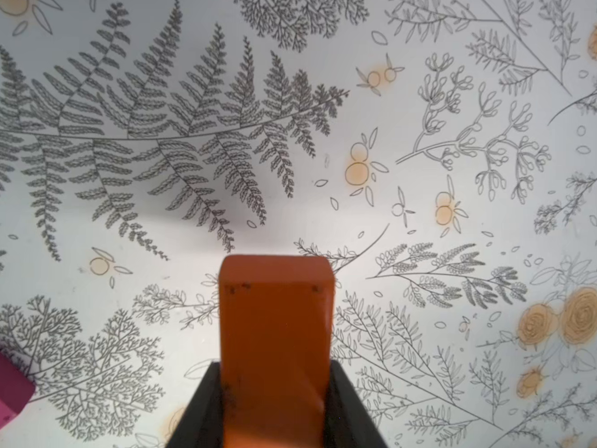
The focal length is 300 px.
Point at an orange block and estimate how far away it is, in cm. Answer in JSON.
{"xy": [275, 290], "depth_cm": 7.5}
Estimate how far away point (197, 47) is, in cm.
12.7
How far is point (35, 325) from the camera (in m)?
0.128
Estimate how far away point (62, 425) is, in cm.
13.6
